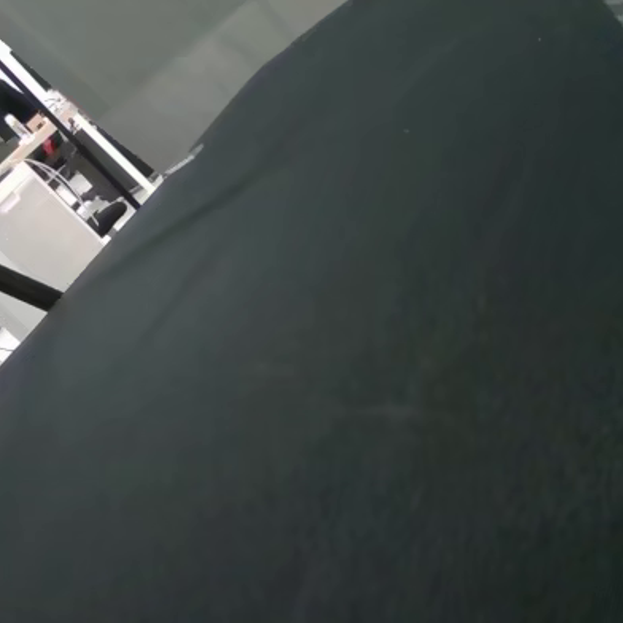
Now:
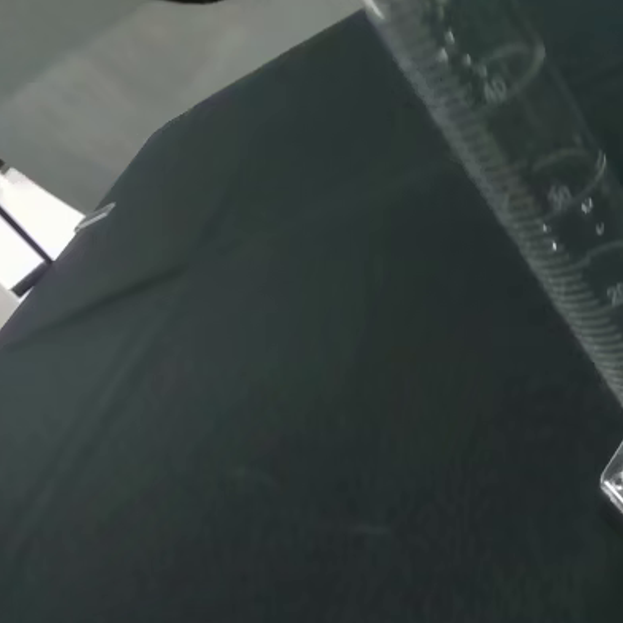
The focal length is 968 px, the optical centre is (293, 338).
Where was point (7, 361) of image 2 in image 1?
[80, 300]
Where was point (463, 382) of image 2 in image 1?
[543, 224]
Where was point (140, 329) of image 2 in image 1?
[203, 247]
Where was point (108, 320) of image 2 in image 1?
[176, 246]
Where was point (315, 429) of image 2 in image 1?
[360, 308]
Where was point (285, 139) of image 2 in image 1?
[377, 44]
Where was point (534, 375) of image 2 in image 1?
out of view
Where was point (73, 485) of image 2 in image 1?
[107, 404]
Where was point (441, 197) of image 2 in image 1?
[539, 47]
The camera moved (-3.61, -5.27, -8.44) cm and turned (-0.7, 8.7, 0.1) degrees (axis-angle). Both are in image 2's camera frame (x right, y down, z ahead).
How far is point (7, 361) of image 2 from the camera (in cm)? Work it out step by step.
Same point in image 1: (80, 300)
Lens distortion: small
Corrected for the turn = (80, 300) rotated by (0.7, -8.7, -0.1) degrees = (-81, 287)
Shift in x = -81 - 7 = -88 px
Pixels from centre = -81 - 293 = -374 px
Depth = (focal length × move right - pixels from centre × move ahead) / shift = (968 × (-3.61) - (-374) × (-8.44)) / (-88) = (-3494.48 - 3156.56) / (-88) = -6651.04 / (-88) = 75.6 cm
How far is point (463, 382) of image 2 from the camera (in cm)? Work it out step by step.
Same point in image 1: (543, 224)
Lens distortion: small
Corrected for the turn = (543, 224) rotated by (0.7, -8.7, -0.1) degrees = (391, 215)
Shift in y = 215 - 382 = -167 px
Pixels from centre = 215 - 338 = -123 px
Depth = (focal length × move down - pixels from centre × move ahead) / shift = (968 × (-5.27) - (-123) × (-8.44)) / (-167) = (-5101.36 - 1038.12) / (-167) = -6139.48 / (-167) = 36.8 cm
